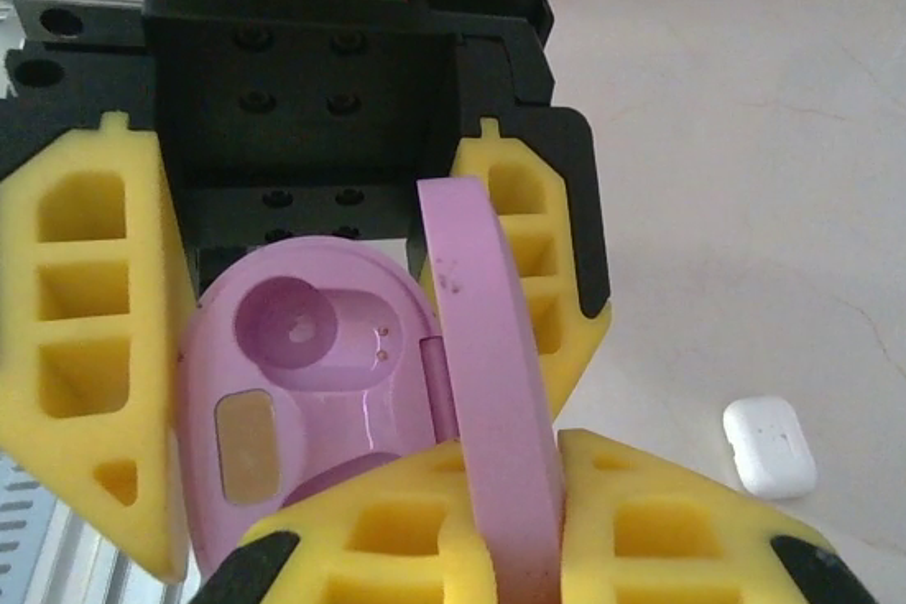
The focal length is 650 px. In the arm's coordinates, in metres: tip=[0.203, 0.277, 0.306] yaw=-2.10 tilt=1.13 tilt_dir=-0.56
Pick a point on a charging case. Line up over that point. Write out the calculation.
Charging case: at (314, 397)
Where the gripper would land: (532, 462)
Error right in the picture ~ -0.033 m
Error up in the picture ~ 0.009 m
Picture right, in the arm's axes = (cos(yaw), sin(yaw)) = (cos(-2.10), sin(-2.10)) = (-0.505, -0.863)
Picture up, in the arm's axes = (-sin(yaw), cos(yaw)) = (0.863, -0.505)
Move = error right * picture right + error up * picture up = -0.033 * (-0.505, -0.863) + 0.009 * (0.863, -0.505) = (0.024, 0.024) m
Target = tip + move = (0.203, 0.277) + (0.024, 0.024) = (0.227, 0.301) m
Length of the move = sqrt(0.024**2 + 0.024**2) = 0.034 m
Lined up already (within 0.02 m)? 0.034 >= 0.02, so no
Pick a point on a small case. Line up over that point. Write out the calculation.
Small case: at (768, 446)
Where the gripper would land: (532, 462)
Error right in the picture ~ 0.156 m
Error up in the picture ~ 0.103 m
Picture right, in the arm's axes = (cos(yaw), sin(yaw)) = (cos(-2.10), sin(-2.10)) = (-0.505, -0.863)
Picture up, in the arm's axes = (-sin(yaw), cos(yaw)) = (0.863, -0.505)
Move = error right * picture right + error up * picture up = 0.156 * (-0.505, -0.863) + 0.103 * (0.863, -0.505) = (0.010, -0.187) m
Target = tip + move = (0.203, 0.277) + (0.010, -0.187) = (0.213, 0.090) m
Length of the move = sqrt(0.010**2 + (-0.187)**2) = 0.187 m
Lined up already (within 0.02 m)? 0.187 >= 0.02, so no
